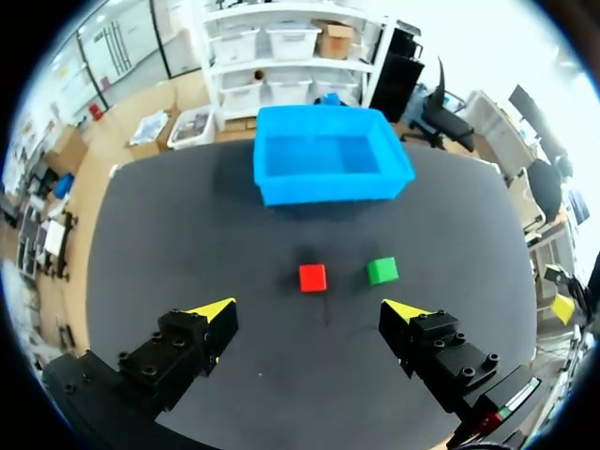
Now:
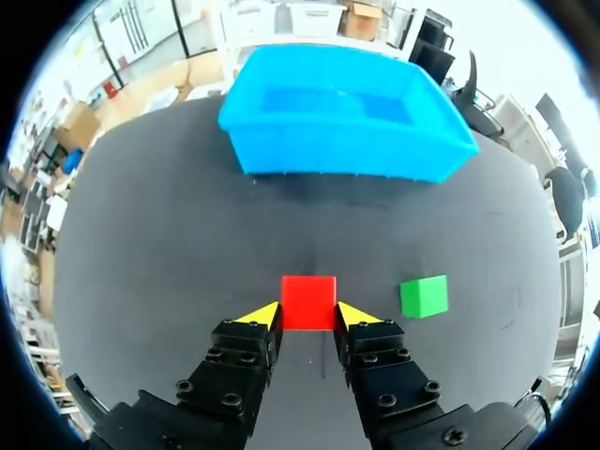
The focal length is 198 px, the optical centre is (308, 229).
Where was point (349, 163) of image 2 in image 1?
[329, 196]
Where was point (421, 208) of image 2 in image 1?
[378, 218]
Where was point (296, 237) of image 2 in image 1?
[302, 243]
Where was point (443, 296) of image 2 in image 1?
[394, 269]
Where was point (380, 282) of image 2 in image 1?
[354, 265]
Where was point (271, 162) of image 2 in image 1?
[282, 199]
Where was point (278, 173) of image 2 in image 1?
[288, 204]
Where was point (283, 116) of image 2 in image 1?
[292, 177]
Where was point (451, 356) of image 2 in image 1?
hidden
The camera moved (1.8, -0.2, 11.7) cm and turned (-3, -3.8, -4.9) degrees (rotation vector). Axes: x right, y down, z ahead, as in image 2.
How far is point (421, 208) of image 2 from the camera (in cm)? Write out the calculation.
In image 1: (378, 218)
Lens distortion: too large to triangulate
Depth by eye ≈ 18.0 cm
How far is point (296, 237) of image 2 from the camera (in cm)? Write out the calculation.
In image 1: (302, 243)
Lens distortion: small
Without the rotation = (302, 243) rotated by (3, 3.8, 4.9) degrees = (314, 233)
Shift in x = 314 - 296 = 18 px
Pixels from centre = 314 - 308 = 6 px
Depth = (focal length * move right - pixels from centre * move ahead) / shift = (198 * 1.8 - 6 * 11.7) / 18 = (356.4 - 70.2) / 18 = 286.2 / 18 = 15.9 cm
